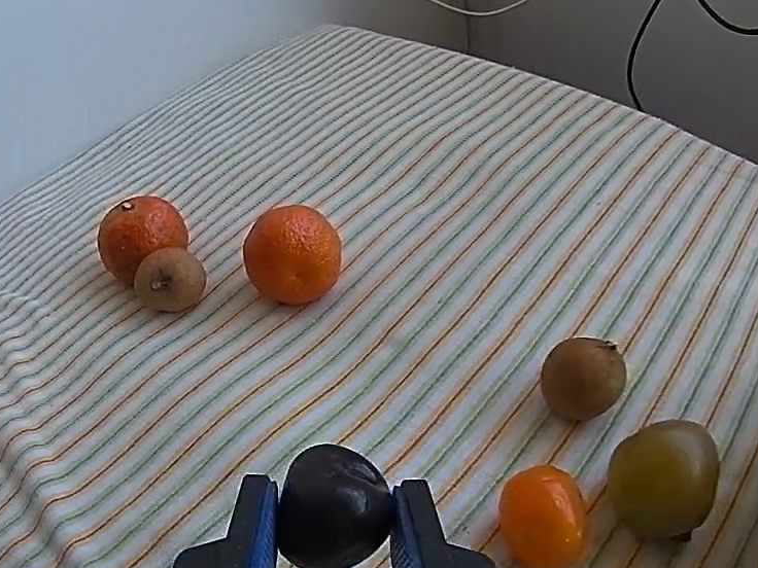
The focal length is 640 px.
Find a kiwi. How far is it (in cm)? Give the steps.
Pixel: (582, 377)
Edge pixels: (583, 336), (583, 420)
Apparent size = 420 - 336 = 84 px
Physical size ≈ 2.5 cm
Distance from the camera = focal length · physical size / apparent size = 640 · 2.5 / 84 = 19.0 cm
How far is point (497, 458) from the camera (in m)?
0.184
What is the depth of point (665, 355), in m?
0.194
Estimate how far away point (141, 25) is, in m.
0.360
